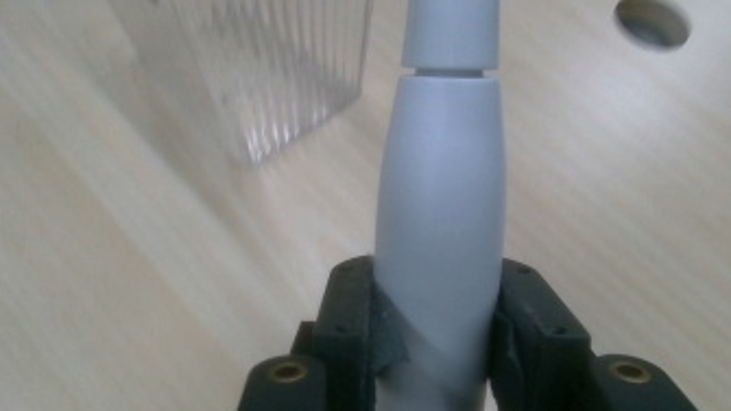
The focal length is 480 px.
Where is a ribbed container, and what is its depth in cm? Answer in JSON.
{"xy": [265, 55], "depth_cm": 18.1}
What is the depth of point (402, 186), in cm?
8.1
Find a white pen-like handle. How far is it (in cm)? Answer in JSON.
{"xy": [441, 180], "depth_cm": 7.8}
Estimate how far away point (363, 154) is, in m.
0.246
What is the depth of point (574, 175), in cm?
24.9
